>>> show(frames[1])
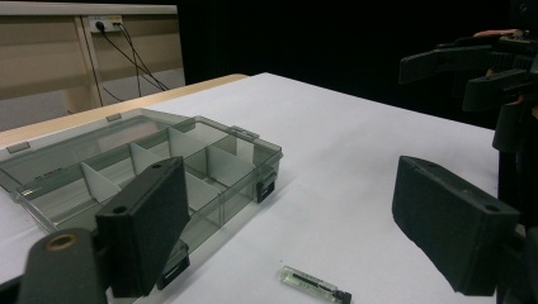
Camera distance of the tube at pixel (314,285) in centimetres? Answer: Roughly 19.9 cm
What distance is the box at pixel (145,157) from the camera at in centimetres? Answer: Roughly 27.3 cm
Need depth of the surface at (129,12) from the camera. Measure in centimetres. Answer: Roughly 147.9 cm
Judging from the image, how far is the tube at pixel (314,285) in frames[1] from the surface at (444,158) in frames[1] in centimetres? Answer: Roughly 29.5 cm
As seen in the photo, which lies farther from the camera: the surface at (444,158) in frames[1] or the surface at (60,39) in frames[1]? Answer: The surface at (60,39) in frames[1]
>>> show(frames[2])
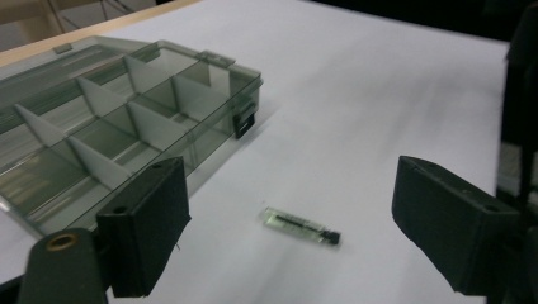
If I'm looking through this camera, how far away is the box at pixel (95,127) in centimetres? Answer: Roughly 19.6 cm
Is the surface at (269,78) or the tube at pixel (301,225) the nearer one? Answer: The tube at pixel (301,225)
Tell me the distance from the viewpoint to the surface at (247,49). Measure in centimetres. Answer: Roughly 37.6 cm
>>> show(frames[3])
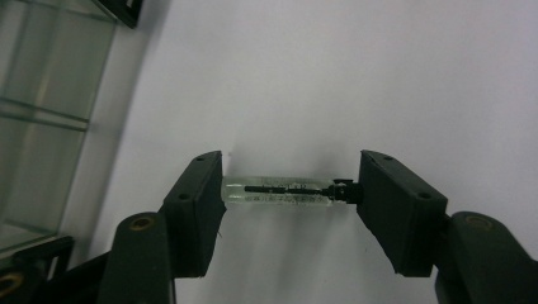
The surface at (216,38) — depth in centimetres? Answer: Roughly 11.7 cm
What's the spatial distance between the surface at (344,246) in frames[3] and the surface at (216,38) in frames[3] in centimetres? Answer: Roughly 10.3 cm
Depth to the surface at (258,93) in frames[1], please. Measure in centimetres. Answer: Roughly 56.9 cm
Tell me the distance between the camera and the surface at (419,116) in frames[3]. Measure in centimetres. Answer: Roughly 11.5 cm
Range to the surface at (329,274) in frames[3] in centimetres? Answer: Roughly 11.3 cm
